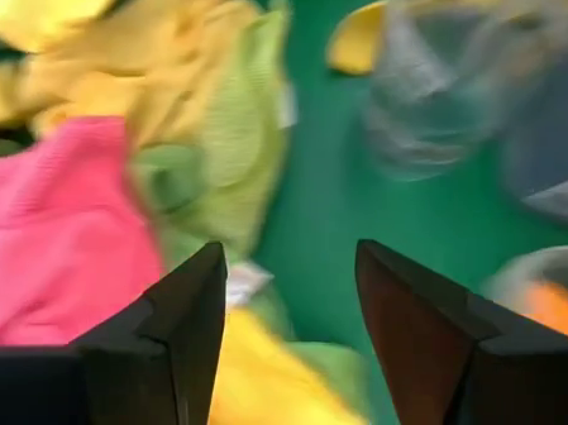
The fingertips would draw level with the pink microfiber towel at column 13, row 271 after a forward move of 7.2 cm.
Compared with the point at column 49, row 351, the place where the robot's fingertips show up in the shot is higher.
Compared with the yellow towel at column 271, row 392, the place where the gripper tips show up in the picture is higher.
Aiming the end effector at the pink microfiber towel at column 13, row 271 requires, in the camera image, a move down.
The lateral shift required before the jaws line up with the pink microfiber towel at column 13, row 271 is 12.1 cm to the left.
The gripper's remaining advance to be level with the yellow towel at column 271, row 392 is 7.7 cm.
